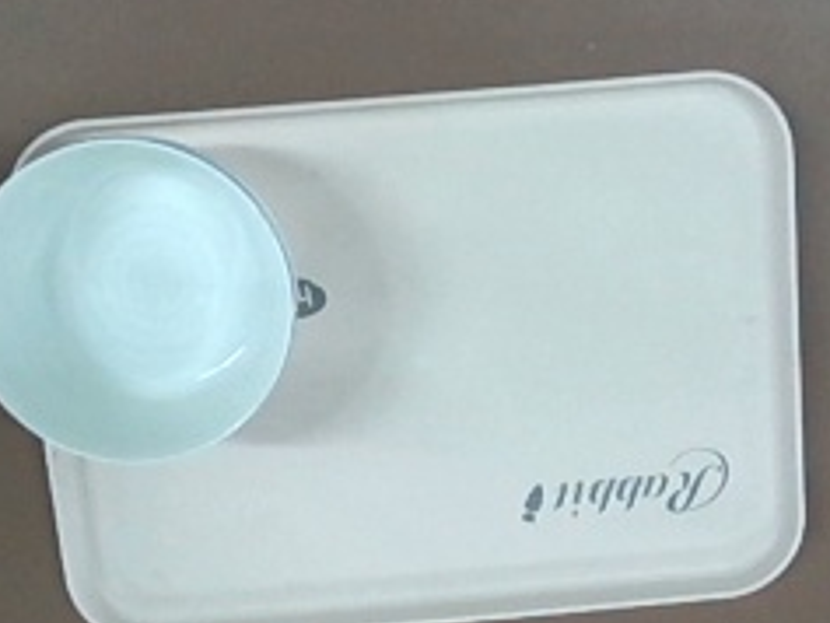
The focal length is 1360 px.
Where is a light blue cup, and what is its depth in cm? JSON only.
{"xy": [131, 292], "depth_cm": 52.6}
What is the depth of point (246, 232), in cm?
51.3
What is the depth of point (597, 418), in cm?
55.9
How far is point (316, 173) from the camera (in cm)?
53.4
